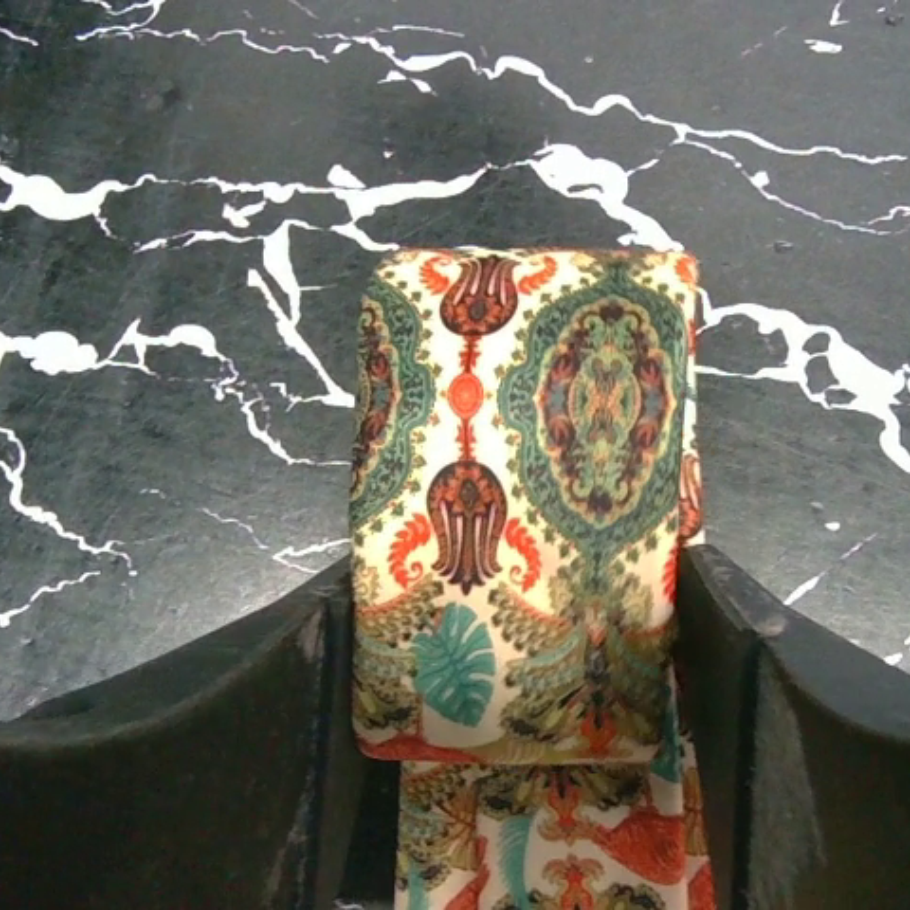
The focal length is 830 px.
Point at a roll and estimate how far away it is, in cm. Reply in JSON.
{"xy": [529, 501], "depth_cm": 11.6}
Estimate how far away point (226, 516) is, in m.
0.15
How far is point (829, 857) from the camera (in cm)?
6.6
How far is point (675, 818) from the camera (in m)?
0.13
